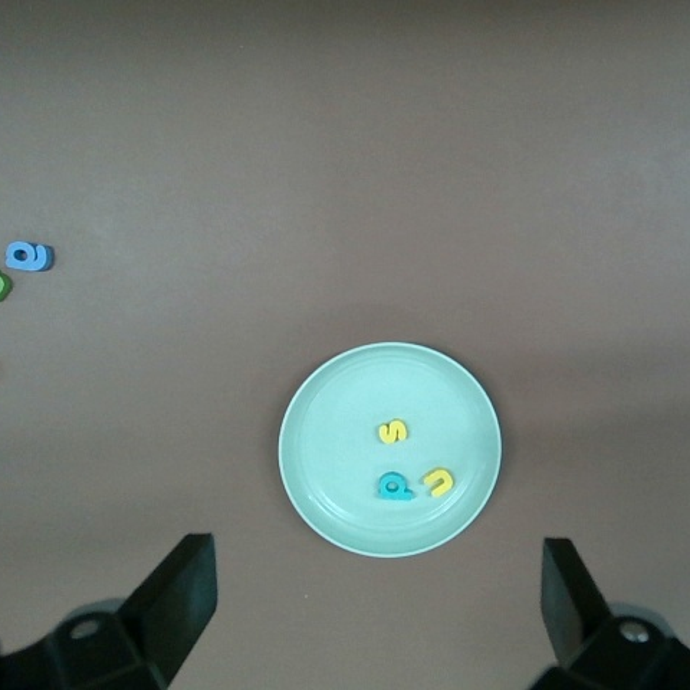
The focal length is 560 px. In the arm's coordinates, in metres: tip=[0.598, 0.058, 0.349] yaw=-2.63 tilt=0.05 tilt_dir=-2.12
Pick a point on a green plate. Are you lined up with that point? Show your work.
Green plate: pixel (338, 460)
Spot straight below the gripper: (387, 378)
Error right in the picture ~ -0.047 m
Error up in the picture ~ -0.077 m
Picture right, in the arm's axes = (cos(yaw), sin(yaw)) = (cos(-2.63), sin(-2.63)) = (-0.872, -0.490)
Picture up, in the arm's axes = (-sin(yaw), cos(yaw)) = (0.490, -0.872)
Move = error right * picture right + error up * picture up = -0.047 * (-0.872, -0.490) + (-0.077) * (0.490, -0.872) = (0.003, 0.090) m
Target = tip + move = (0.598, 0.058) + (0.003, 0.090) = (0.601, 0.148) m
Length of the move = sqrt(0.003**2 + 0.090**2) = 0.090 m
Lined up (within 0.02 m)? 0.090 >= 0.02, so no
